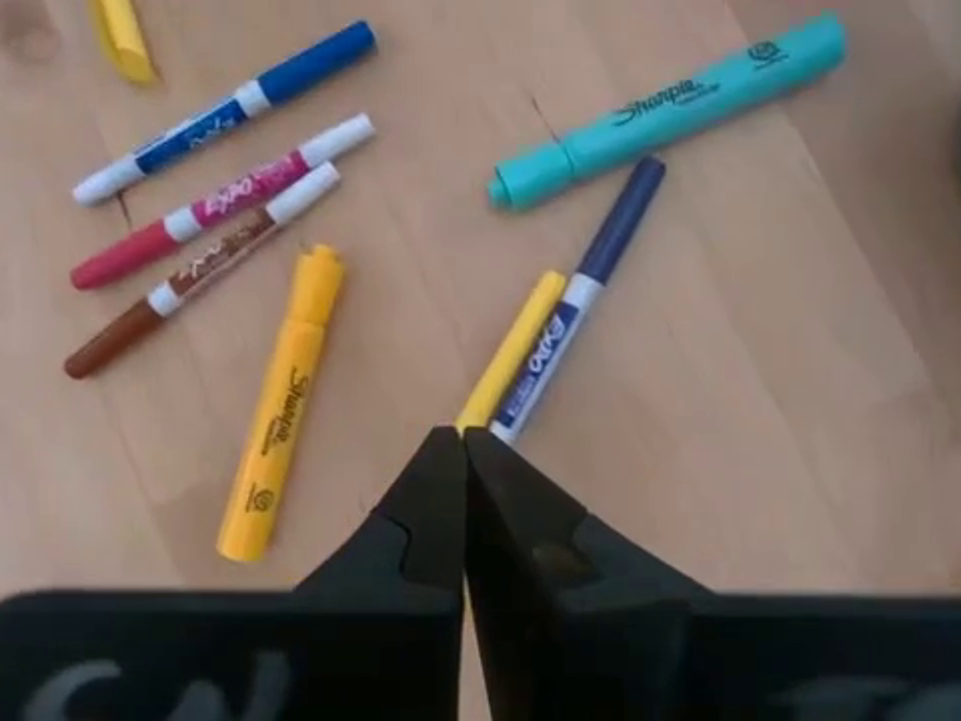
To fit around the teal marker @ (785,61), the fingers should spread 1.8cm.
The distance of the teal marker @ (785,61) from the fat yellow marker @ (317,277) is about 17.2cm.
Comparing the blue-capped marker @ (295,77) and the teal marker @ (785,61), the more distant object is the blue-capped marker.
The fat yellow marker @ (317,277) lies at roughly 23.7cm from the camera.
